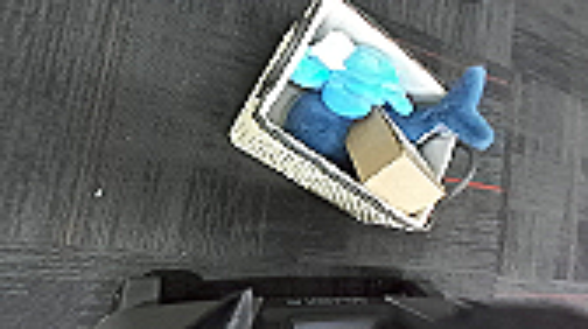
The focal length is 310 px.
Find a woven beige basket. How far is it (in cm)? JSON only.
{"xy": [260, 138], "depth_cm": 52.2}
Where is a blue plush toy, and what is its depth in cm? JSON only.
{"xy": [453, 113], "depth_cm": 58.9}
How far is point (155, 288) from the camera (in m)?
0.502
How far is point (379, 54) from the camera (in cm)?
57.6
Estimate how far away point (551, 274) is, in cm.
100.6
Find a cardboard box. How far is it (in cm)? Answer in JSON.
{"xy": [393, 173], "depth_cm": 51.0}
